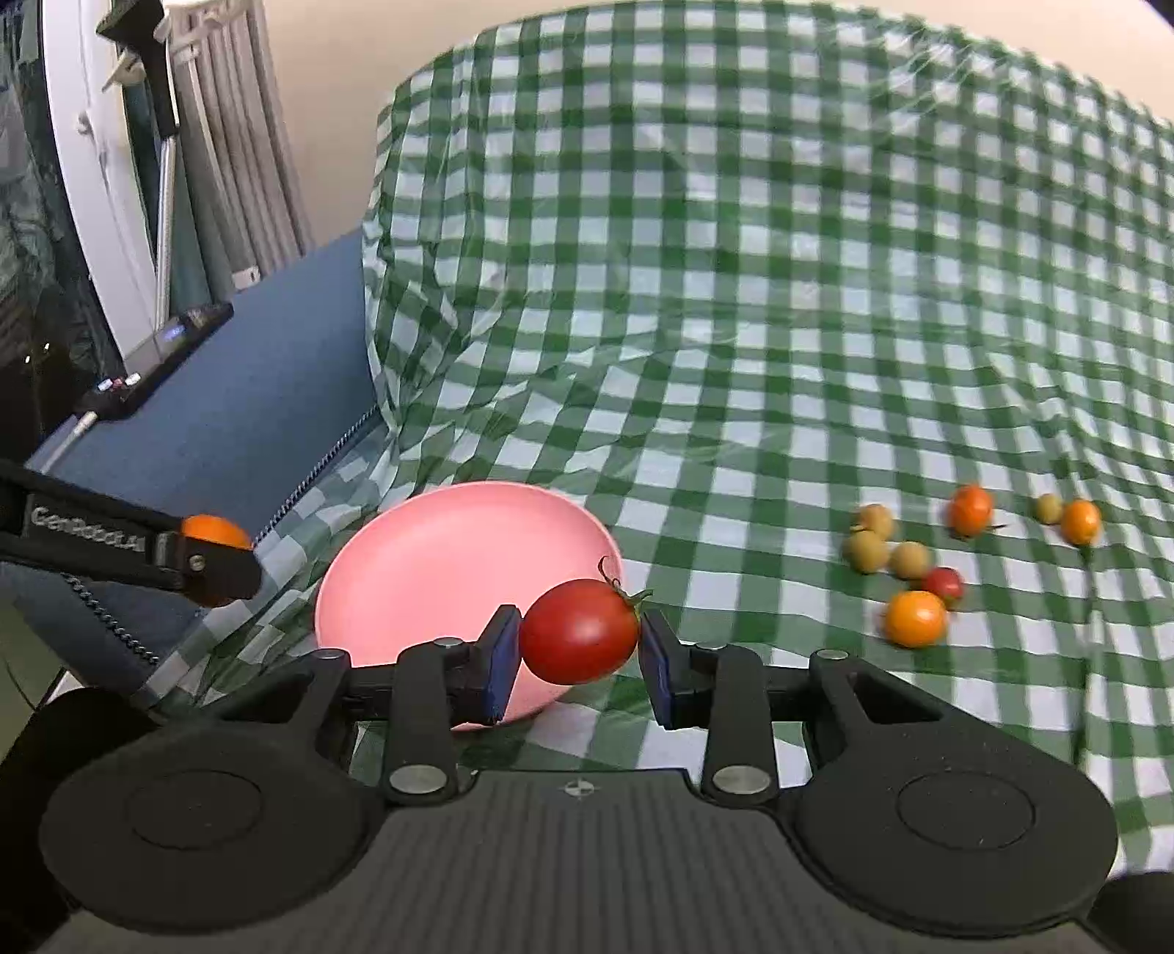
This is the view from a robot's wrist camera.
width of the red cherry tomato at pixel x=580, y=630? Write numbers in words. Three centimetres
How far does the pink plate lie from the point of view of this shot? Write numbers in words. Thirty-seven centimetres
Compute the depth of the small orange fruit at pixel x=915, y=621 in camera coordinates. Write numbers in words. Twenty-eight centimetres
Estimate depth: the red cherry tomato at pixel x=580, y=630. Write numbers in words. Twelve centimetres
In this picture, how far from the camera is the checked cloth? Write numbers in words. Fifty-seven centimetres
